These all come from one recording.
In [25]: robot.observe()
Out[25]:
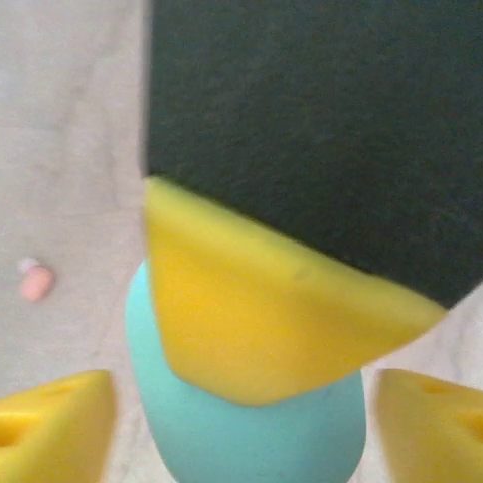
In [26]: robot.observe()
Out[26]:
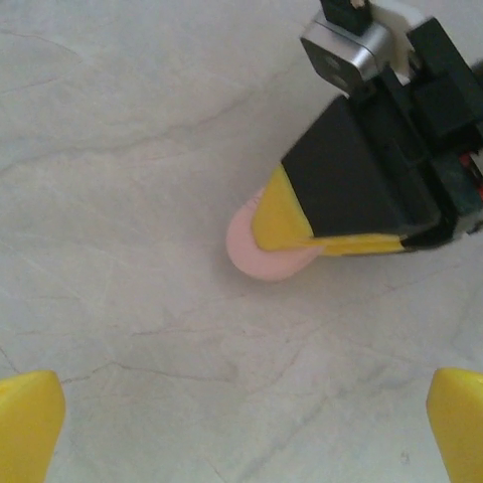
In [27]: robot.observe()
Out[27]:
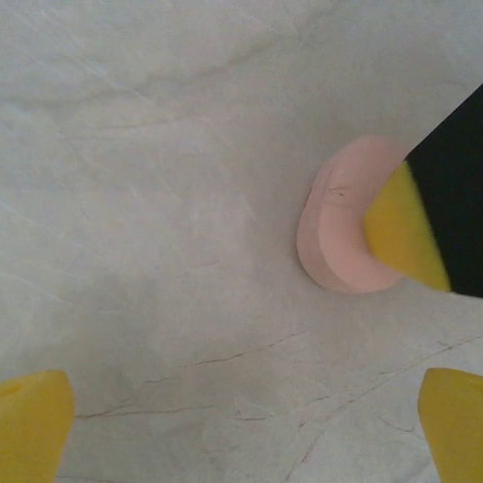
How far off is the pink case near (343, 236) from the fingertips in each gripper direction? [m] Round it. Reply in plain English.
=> From the current fingertip position, the pink case near (343, 236) is reached by moving 0.03 m right, 0.01 m up and 0.05 m forward.
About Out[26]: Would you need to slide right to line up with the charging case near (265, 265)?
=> Yes.
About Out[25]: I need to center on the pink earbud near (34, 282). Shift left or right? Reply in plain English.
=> To bring the tool in line with the pink earbud near (34, 282), nudge it left.
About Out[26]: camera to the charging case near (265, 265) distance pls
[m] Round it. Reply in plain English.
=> The distance from the camera to the charging case near (265, 265) comes out to 0.20 m.
